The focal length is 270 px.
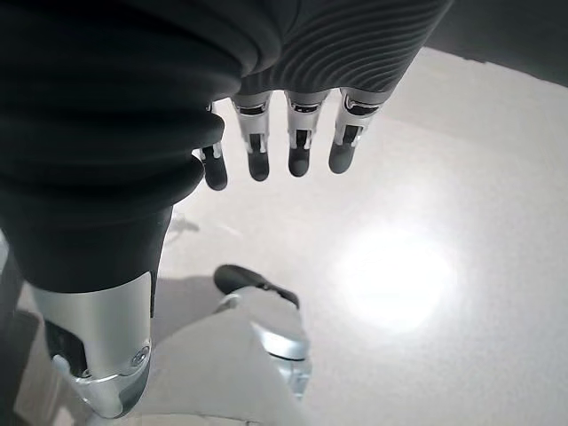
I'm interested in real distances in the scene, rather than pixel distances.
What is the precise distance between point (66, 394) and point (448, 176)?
36.82 inches

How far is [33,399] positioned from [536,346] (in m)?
1.057

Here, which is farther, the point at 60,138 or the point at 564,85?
the point at 564,85

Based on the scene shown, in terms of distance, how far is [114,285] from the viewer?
0.177ft

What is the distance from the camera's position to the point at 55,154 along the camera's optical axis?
39 millimetres

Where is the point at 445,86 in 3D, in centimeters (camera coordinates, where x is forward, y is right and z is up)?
(59.7, 35.8, 28.1)

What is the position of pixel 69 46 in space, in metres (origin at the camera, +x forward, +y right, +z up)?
(0.033, -0.026, 0.020)

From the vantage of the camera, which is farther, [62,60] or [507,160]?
[507,160]

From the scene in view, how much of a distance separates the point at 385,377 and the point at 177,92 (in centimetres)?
65.7

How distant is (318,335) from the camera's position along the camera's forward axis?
569mm

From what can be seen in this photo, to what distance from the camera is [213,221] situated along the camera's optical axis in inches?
23.71

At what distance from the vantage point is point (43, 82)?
3.4cm

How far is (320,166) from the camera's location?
0.597m

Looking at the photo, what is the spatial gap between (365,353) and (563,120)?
2.141ft

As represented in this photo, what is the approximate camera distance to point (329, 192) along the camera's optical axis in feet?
1.939

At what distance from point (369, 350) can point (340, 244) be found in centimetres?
22.1

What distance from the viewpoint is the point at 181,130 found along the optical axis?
48 millimetres

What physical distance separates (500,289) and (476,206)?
0.580ft

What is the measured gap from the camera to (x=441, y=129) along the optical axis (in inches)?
23.21

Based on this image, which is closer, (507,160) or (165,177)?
(165,177)

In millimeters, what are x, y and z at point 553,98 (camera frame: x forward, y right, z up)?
(584, 588, 252)
